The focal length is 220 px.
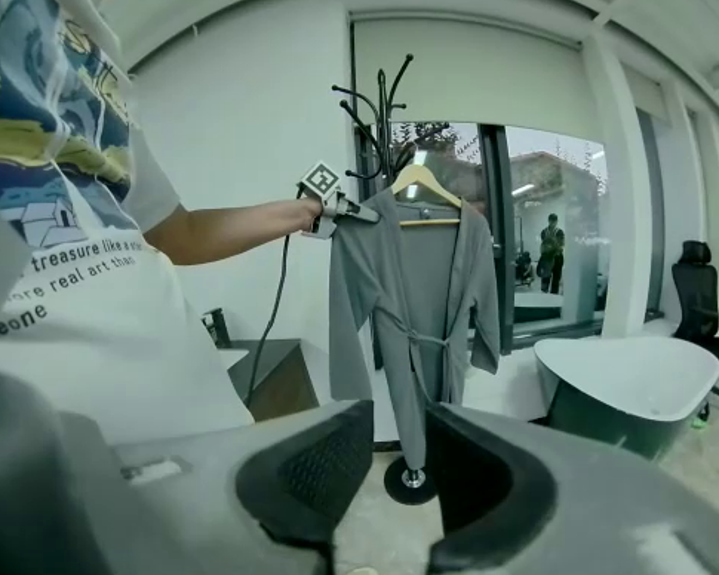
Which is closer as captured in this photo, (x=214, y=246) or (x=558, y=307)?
(x=214, y=246)

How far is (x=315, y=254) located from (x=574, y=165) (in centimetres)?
162.5

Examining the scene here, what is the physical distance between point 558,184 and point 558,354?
102.6cm

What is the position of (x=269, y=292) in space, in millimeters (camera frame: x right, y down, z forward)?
(-409, 23, 1004)

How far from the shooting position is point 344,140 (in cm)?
85.1

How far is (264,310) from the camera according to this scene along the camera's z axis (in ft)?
3.353

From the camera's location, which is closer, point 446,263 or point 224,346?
point 446,263

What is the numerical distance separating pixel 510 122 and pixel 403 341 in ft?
4.112

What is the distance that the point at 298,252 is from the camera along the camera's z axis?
3.140 feet

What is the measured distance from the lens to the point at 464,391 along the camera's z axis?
0.971m

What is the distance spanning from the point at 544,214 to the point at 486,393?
110.6 cm

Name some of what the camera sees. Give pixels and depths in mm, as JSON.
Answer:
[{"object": "robe", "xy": [414, 279], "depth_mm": 576}]

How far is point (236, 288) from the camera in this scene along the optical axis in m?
1.024

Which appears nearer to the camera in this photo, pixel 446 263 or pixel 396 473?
pixel 446 263

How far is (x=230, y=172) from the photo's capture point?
942 millimetres

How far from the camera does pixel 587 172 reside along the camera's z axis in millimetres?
888

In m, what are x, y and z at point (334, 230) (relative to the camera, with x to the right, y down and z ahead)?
(-0.060, -0.131, 0.515)

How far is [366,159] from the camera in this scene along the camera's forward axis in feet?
3.440
